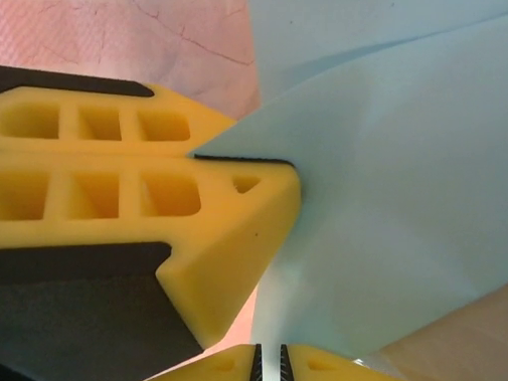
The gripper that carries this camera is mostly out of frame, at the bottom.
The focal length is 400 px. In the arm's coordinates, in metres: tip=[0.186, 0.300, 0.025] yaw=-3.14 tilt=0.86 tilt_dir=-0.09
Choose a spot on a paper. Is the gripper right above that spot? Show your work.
Paper: at (431, 173)
Spot straight below the gripper: (302, 343)
Gap right in the picture ≈ 0.024 m
Gap up in the picture ≈ 0.048 m
Picture right, in the arm's axes = (cos(yaw), sin(yaw)) = (cos(-3.14), sin(-3.14)) = (-1.000, -0.002)
Picture up, in the arm's axes = (-sin(yaw), cos(yaw)) = (0.002, -1.000)
Move = gap right * picture right + gap up * picture up = 0.024 * (-1.000, -0.002) + 0.048 * (0.002, -1.000) = (-0.024, -0.048) m
New position = tip + move = (0.186, 0.300) + (-0.024, -0.048) = (0.162, 0.252) m
Length of the move = sqrt((-0.024)^2 + (-0.048)^2) = 0.054 m
Lined up (within 0.02 m)? 0.054 >= 0.02, so no
